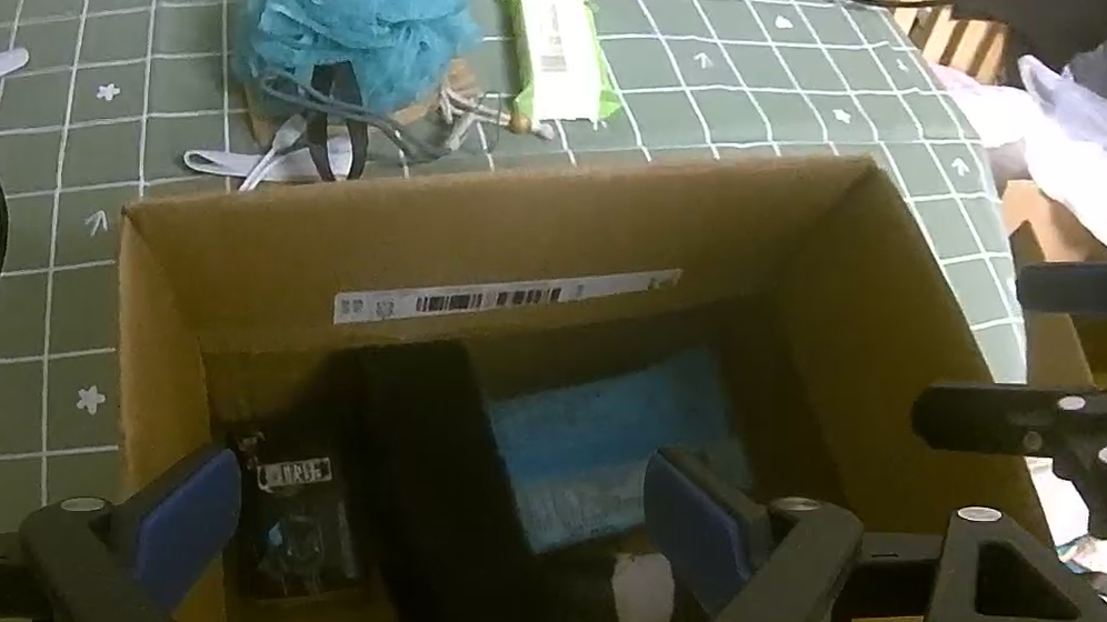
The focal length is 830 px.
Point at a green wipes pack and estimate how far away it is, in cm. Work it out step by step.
Pixel: (557, 53)
Edges: (515, 59), (602, 52)
Size in pixels = sqrt((602 - 515)^2 + (59 - 52)^2) = 87 px
Physical size ≈ 5.5 cm
Distance from the camera = focal length * physical size / size in pixels = 830 * 5.5 / 87 = 52.5 cm
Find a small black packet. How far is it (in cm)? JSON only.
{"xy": [301, 520], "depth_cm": 31.2}
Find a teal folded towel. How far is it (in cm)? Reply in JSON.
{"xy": [607, 431], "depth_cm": 36.4}
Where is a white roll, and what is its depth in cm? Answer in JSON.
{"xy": [646, 587], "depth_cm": 31.1}
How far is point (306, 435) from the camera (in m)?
0.328
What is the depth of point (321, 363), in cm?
31.9
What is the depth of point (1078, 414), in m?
0.149
